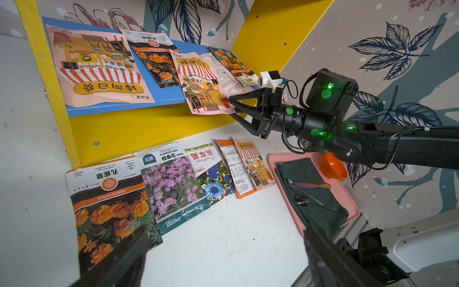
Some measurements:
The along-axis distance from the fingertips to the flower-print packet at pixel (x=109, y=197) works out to 0.15m.
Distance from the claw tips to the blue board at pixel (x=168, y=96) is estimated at 0.26m.
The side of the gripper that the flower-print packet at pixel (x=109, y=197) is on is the left.
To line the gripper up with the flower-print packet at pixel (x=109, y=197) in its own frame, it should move 0.21m left and 0.13m down.
